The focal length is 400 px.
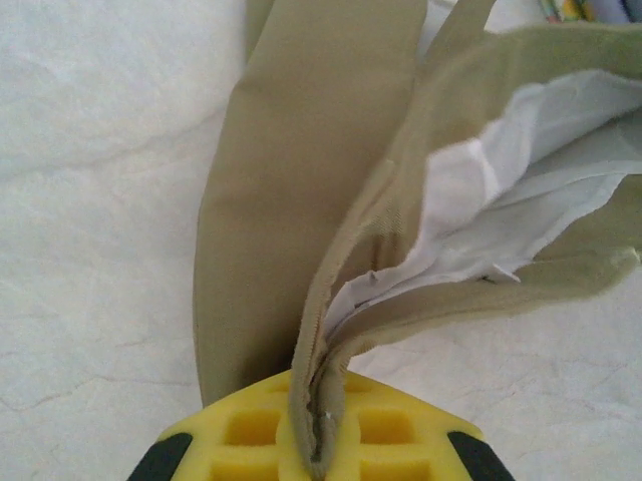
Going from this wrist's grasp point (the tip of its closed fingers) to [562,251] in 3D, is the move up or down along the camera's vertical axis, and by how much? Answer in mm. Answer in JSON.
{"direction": "up", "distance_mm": 31}

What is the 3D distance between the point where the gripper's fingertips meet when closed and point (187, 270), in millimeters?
148

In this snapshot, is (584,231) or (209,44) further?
(209,44)

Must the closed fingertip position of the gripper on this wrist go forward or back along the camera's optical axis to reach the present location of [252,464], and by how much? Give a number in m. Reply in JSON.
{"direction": "back", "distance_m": 0.034}

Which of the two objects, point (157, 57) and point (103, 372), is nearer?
point (103, 372)

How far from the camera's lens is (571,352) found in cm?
27.3

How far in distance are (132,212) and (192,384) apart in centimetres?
10.0

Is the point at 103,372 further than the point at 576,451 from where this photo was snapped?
No

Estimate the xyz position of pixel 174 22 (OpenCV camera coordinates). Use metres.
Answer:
(-0.097, -0.151, 0.268)

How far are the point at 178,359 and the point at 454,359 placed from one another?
166mm

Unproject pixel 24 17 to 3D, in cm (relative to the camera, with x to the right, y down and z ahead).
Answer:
(-17.9, -13.8, 24.0)

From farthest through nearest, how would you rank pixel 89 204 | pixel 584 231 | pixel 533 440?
pixel 533 440, pixel 89 204, pixel 584 231

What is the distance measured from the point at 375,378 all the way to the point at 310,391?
167 millimetres

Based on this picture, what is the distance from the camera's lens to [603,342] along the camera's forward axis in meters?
0.28

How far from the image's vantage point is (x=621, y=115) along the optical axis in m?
0.20

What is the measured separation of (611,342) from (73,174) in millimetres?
376

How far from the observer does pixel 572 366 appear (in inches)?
10.63

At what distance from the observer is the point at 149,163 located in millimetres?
233

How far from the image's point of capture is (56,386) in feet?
0.62

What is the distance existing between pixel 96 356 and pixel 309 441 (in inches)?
6.91

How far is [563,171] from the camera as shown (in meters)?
0.19

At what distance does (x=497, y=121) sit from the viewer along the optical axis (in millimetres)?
176

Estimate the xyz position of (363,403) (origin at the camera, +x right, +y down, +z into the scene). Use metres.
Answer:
(0.009, 0.030, 0.073)

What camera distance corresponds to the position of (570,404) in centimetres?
26.0

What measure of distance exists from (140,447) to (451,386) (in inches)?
6.98

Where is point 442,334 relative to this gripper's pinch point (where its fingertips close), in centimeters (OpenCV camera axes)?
(8.1, 2.4, 15.8)

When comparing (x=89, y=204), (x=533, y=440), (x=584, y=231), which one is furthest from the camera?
(x=533, y=440)
